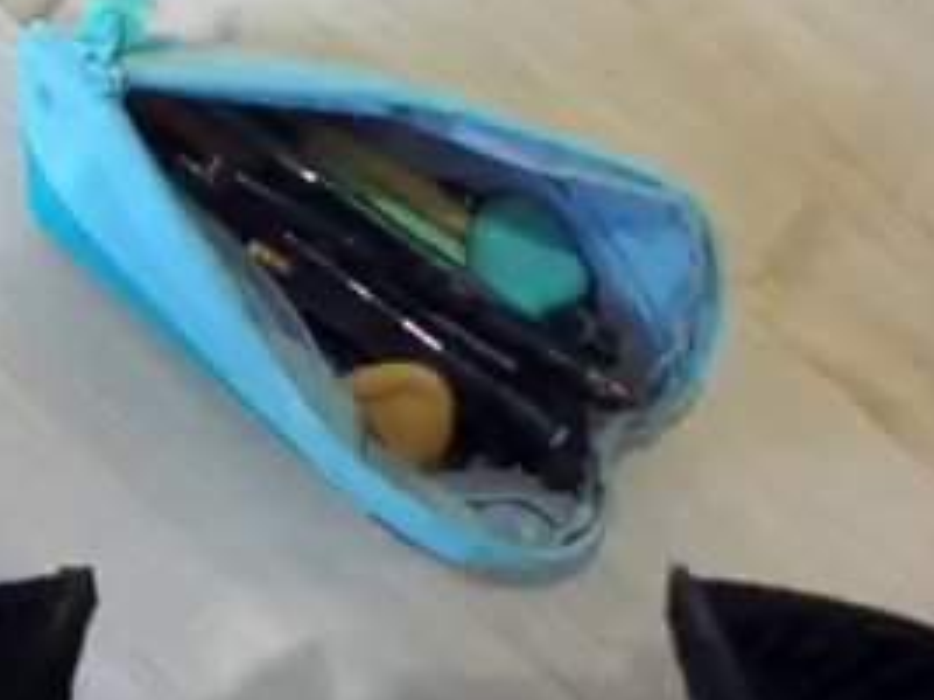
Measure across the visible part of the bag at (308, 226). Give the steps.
Actual size ≈ 22.8 cm
Edge pixels: (17, 59), (661, 428)
Size in the image = sqrt((661 - 17)^2 + (428 - 59)^2) = 742 px
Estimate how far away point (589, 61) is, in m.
0.44
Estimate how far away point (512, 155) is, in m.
0.34
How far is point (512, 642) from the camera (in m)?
0.42
